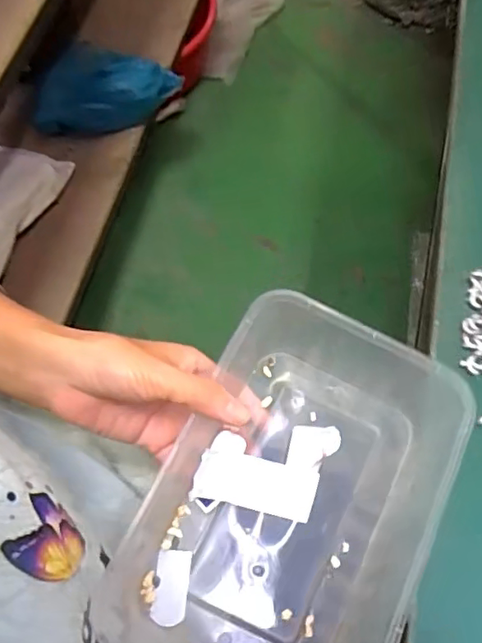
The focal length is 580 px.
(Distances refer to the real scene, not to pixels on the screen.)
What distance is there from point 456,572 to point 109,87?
3.630 feet

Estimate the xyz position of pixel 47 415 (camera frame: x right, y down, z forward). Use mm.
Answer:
(-130, 66, 396)

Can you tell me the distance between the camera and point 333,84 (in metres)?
1.60

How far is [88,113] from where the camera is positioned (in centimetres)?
121.2

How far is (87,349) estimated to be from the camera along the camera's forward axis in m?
0.32

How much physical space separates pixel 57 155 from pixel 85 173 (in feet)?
0.28

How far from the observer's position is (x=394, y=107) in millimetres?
1563

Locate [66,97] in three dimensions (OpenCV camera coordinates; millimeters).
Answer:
(-346, -442, 1231)

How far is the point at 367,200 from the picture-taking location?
58.64 inches

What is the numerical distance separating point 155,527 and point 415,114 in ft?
4.81

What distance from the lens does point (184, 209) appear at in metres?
1.45

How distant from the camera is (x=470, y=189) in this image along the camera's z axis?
0.49m

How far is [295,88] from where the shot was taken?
1.61 metres

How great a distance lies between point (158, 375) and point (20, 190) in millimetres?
999

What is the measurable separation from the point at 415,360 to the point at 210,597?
0.18m

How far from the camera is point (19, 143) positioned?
1308 millimetres

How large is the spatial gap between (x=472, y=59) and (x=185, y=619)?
1.723 ft

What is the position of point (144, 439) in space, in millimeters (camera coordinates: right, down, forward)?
(-59, 75, 355)
